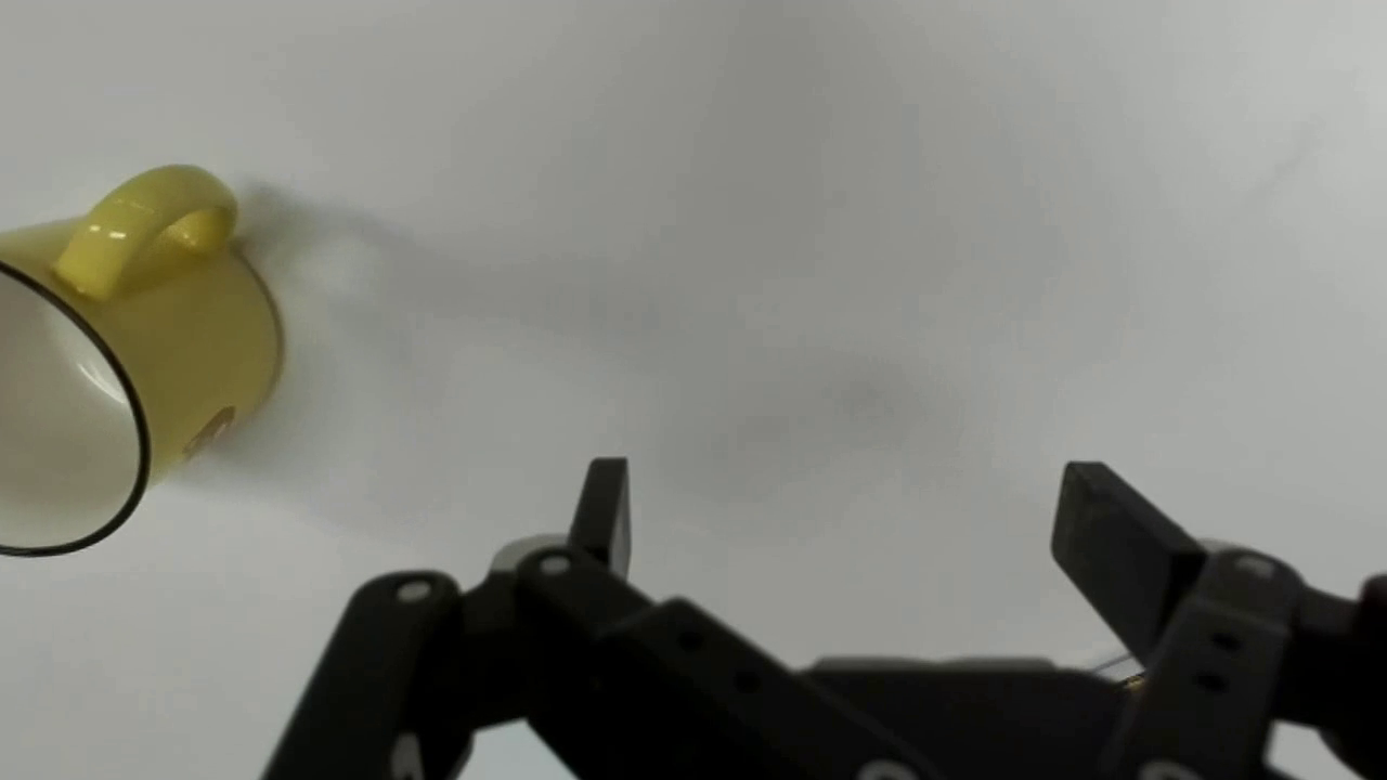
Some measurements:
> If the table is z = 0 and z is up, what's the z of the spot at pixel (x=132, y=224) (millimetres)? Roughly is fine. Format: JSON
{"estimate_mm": 66}
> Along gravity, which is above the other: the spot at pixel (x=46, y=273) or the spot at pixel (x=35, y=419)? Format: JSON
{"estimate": "spot at pixel (x=46, y=273)"}
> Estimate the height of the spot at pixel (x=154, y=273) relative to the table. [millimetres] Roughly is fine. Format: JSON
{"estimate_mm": 45}
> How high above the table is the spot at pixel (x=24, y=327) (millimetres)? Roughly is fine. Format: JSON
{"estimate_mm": 24}
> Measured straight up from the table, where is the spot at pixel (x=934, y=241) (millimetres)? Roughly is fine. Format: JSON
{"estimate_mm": 0}
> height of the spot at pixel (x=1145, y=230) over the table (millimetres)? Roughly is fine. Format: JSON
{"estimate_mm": 0}
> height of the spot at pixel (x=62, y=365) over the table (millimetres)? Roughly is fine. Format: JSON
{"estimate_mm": 17}
